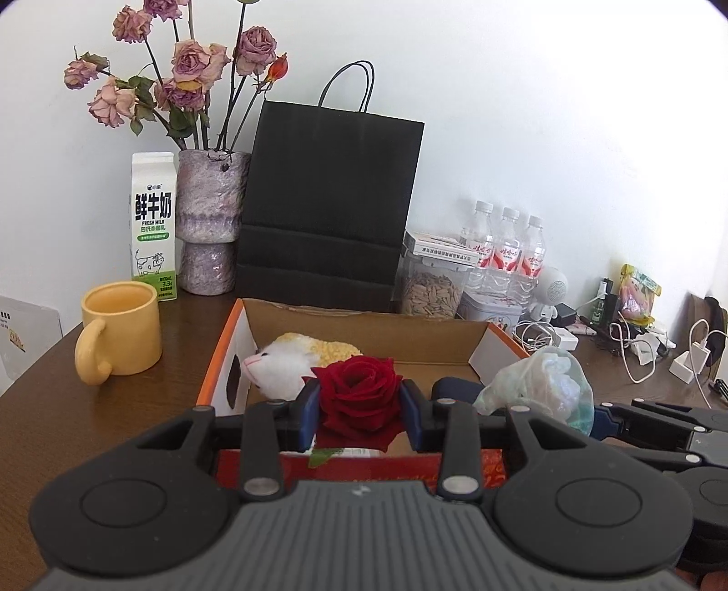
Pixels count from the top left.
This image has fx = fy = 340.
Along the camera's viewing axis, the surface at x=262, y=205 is 49.0cm out.
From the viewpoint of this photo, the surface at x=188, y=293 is 52.5cm away.
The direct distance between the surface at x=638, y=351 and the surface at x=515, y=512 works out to 80.1cm.
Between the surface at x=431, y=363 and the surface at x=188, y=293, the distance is 40.8cm.
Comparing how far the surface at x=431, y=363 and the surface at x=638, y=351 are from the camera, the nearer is the surface at x=431, y=363.
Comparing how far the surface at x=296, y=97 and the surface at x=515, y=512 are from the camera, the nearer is the surface at x=515, y=512.
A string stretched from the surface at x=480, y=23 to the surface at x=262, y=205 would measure 56.8cm.
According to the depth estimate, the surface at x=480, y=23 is 47.6cm from the camera.
